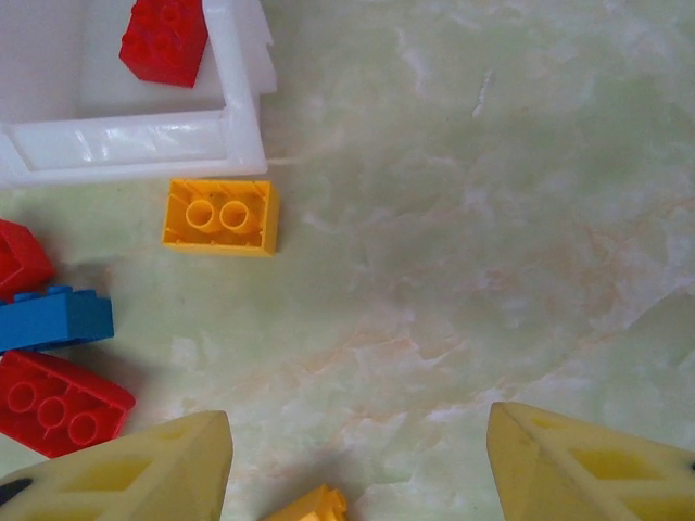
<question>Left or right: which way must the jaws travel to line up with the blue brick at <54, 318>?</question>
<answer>Should be left.</answer>
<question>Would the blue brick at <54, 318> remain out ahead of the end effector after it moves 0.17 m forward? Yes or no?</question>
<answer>No.</answer>
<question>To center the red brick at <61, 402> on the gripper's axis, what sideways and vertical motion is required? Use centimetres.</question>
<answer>Go 13 cm left and 6 cm down.</answer>
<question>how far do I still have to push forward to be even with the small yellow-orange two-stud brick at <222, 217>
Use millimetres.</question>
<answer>Around 112 mm forward.</answer>
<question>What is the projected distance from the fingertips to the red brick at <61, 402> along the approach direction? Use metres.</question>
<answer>About 0.07 m.</answer>
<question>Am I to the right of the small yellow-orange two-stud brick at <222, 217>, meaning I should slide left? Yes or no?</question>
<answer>Yes.</answer>
